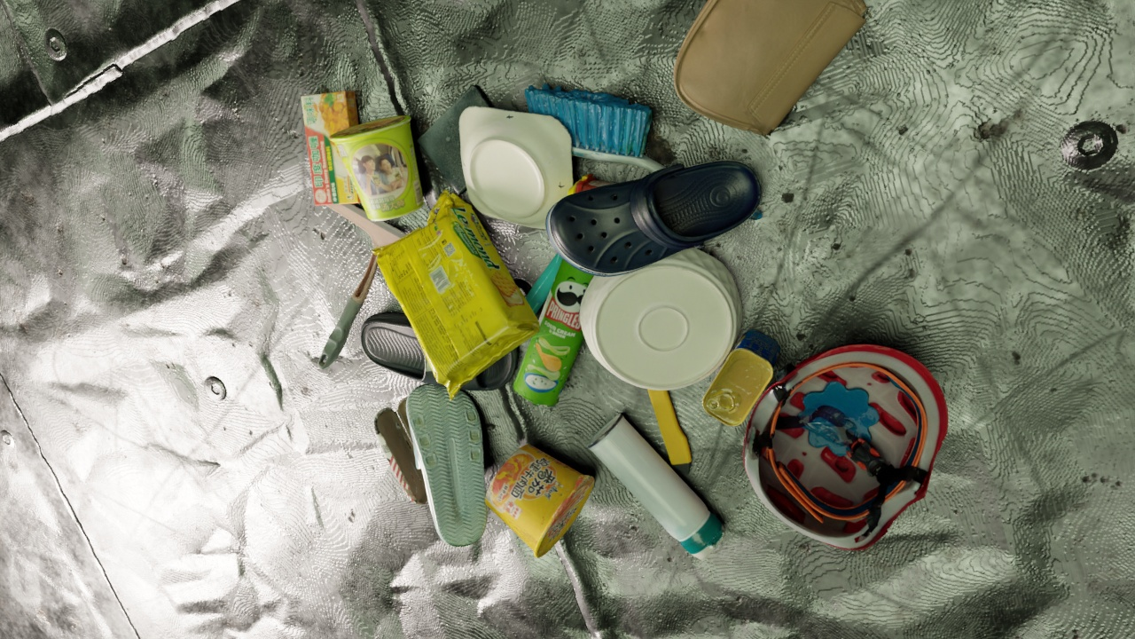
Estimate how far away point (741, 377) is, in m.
0.990
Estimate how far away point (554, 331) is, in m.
1.061
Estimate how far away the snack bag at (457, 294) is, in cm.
109.4
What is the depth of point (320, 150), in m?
1.148
